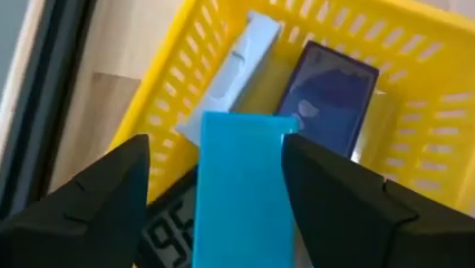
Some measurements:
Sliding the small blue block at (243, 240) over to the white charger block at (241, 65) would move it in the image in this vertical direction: up.
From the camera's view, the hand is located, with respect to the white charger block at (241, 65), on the left.
